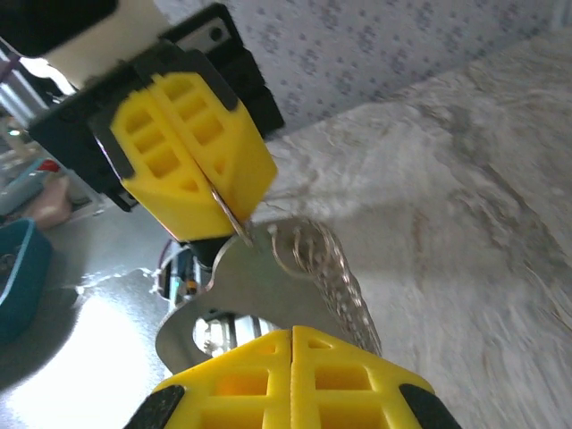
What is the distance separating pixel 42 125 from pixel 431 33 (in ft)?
2.395

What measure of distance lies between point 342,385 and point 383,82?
0.740 metres

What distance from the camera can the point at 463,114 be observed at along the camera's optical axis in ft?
1.825

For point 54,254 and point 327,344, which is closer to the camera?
point 327,344

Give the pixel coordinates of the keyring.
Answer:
[302,244]

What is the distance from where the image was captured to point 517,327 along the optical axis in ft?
1.023

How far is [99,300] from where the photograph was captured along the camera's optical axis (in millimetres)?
505

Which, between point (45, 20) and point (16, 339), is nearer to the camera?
point (45, 20)

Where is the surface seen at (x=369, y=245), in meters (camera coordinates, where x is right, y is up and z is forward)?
(0.101, -0.037, 0.429)

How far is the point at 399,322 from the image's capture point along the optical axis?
0.349 meters

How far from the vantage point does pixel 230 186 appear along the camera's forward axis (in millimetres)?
110

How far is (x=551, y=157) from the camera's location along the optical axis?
43.7 centimetres

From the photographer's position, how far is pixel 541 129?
0.480m

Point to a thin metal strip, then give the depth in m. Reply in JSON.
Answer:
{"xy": [229, 211], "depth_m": 0.110}

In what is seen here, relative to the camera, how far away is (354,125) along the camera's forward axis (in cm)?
63.3

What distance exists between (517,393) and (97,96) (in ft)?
1.161

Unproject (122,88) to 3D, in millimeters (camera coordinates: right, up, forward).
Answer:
(-69, 53, 146)

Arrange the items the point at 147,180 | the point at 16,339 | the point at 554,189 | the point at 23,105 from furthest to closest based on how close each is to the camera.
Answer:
the point at 23,105, the point at 16,339, the point at 554,189, the point at 147,180

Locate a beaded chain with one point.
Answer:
(350, 300)

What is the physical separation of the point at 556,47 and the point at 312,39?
43.0 cm
